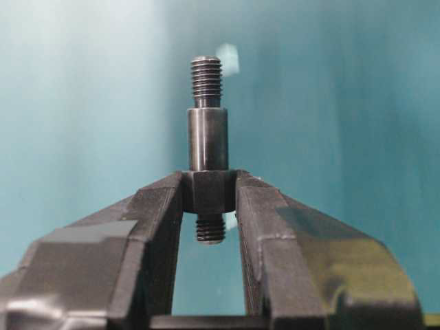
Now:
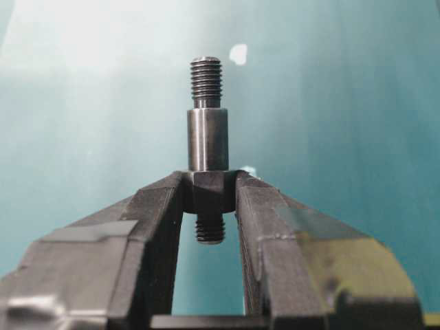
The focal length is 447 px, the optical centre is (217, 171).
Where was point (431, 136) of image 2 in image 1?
out of view
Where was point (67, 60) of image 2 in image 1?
out of view
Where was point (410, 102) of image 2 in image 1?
out of view
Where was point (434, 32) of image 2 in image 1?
out of view
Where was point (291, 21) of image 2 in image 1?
out of view
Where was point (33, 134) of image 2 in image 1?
out of view
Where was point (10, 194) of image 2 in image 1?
out of view
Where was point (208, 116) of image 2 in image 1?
moved
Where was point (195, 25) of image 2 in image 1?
out of view
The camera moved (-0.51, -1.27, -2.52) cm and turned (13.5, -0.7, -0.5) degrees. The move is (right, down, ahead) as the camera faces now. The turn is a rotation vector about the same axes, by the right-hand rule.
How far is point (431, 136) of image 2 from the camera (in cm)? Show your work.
Same point in image 1: out of view, so can't triangulate
Depth by eye ≈ 26.2 cm
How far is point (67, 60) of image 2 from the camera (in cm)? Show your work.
Same point in image 1: out of view, so can't triangulate
Depth by eye ≈ 30.5 cm
